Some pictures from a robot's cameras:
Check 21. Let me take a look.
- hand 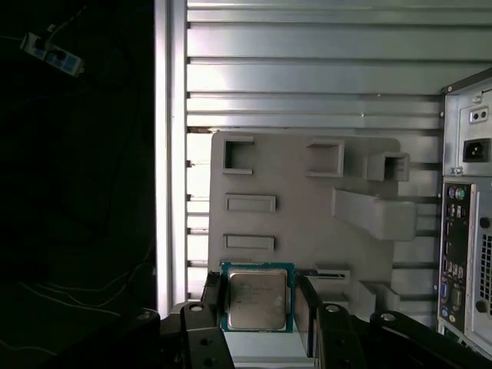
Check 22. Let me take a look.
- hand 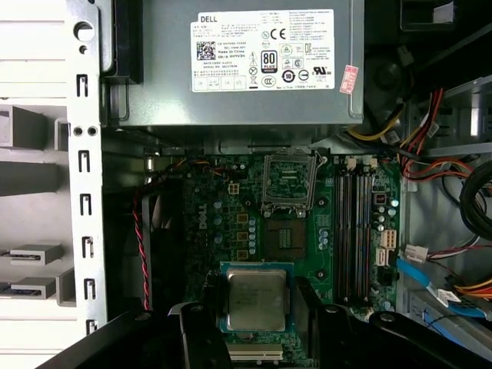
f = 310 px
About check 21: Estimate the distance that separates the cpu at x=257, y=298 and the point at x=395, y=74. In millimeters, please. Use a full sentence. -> distance from the cpu at x=257, y=298 to the point at x=395, y=74 is roughly 318 millimeters
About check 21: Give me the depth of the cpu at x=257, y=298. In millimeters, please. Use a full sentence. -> The distance between the lens and the cpu at x=257, y=298 is 155 millimeters.
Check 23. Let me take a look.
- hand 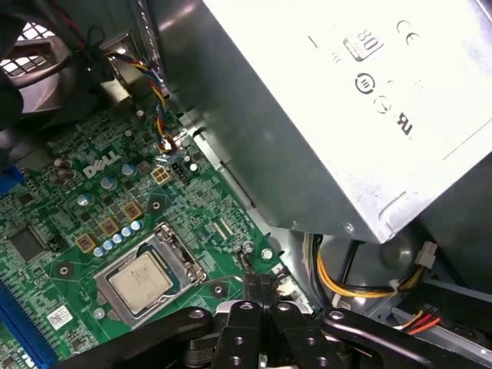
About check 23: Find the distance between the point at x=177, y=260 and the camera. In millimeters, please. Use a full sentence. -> The point at x=177, y=260 appears at a camera distance of 213 millimeters.
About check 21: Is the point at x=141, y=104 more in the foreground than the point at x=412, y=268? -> no
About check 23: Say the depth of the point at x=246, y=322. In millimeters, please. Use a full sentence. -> The point at x=246, y=322 sits 98 millimeters from the camera.
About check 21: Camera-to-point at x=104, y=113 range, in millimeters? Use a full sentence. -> The point at x=104, y=113 lies at roughly 1177 millimeters from the camera.
